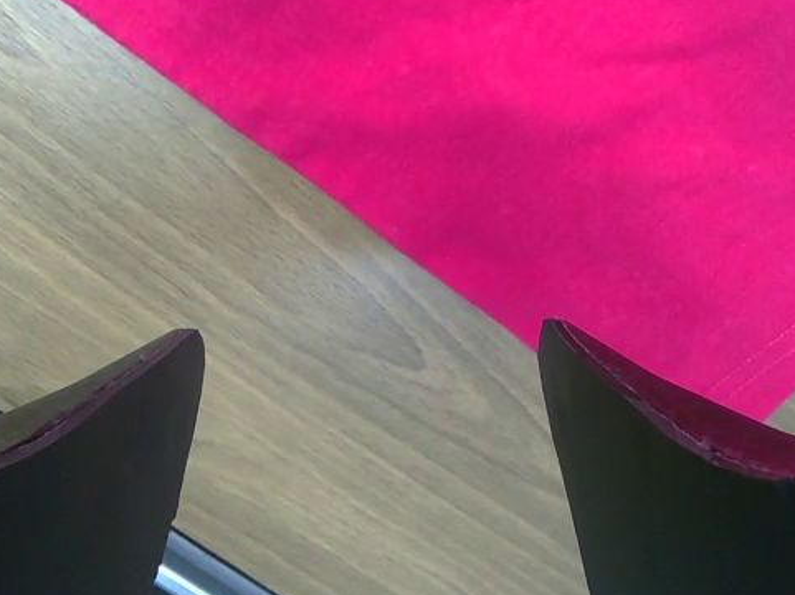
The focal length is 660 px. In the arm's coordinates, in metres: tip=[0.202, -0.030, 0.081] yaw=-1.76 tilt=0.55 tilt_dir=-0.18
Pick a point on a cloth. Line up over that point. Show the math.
Cloth: pixel (607, 81)
Spot straight below the gripper: (376, 252)
Offset right in the image ≈ 0.067 m
Offset up in the image ≈ 0.051 m
Image right, in the arm's axes = (cos(yaw), sin(yaw)) = (cos(-1.76), sin(-1.76)) = (-0.188, -0.982)
Image up, in the arm's axes = (-sin(yaw), cos(yaw)) = (0.982, -0.188)
Move = offset right × image right + offset up × image up = 0.067 × (-0.188, -0.982) + 0.051 × (0.982, -0.188) = (0.037, -0.075) m
New position = tip + move = (0.202, -0.030) + (0.037, -0.075) = (0.239, -0.105) m
Distance to move = √(0.037² + (-0.075)²) = 0.084 m
Already lined up (within 0.02 m)? 0.084 ≥ 0.02, so no
